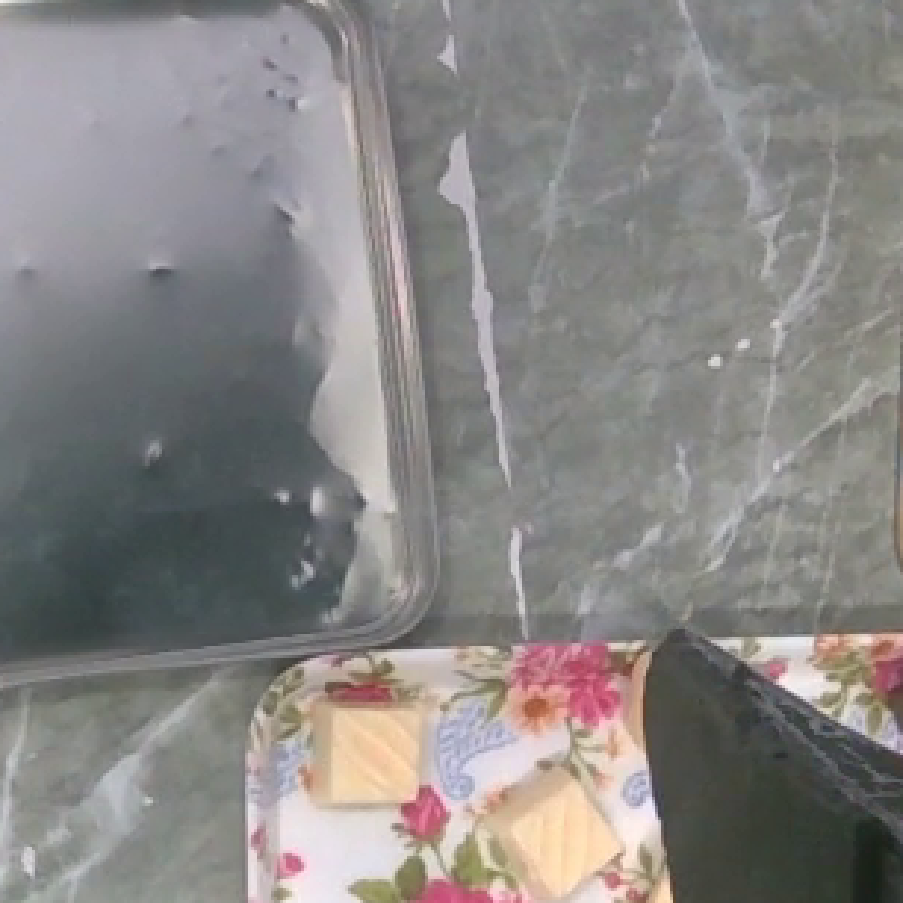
Q: Which is smaller in real life, the cream square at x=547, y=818 or the shiny metal lid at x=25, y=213?
A: the cream square
Q: Looking at this image, is the cream square placed to the right or the left of the shiny metal lid?
A: right
Q: On screen, must the shiny metal lid move down or up to reach the cream square?
A: down
